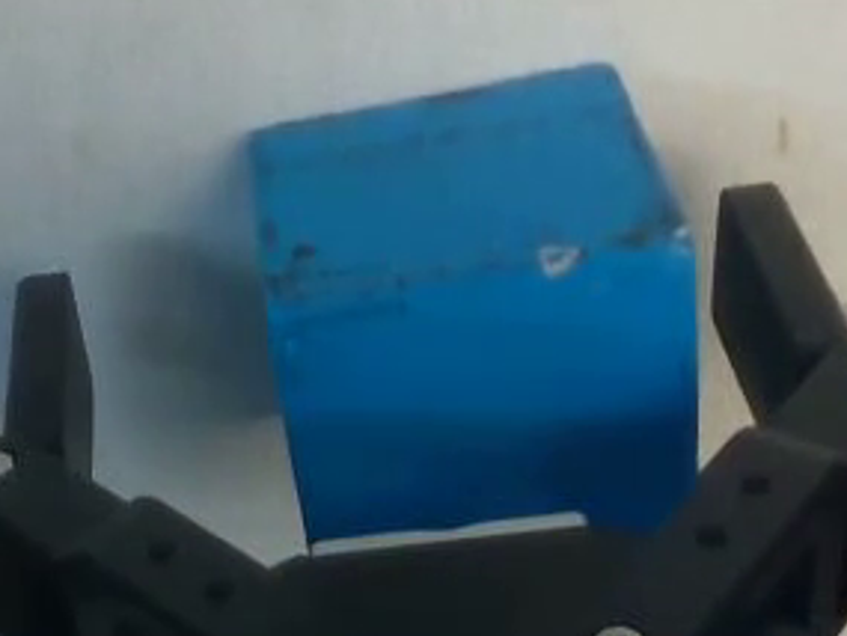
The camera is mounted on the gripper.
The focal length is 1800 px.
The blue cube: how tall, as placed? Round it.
5 centimetres.
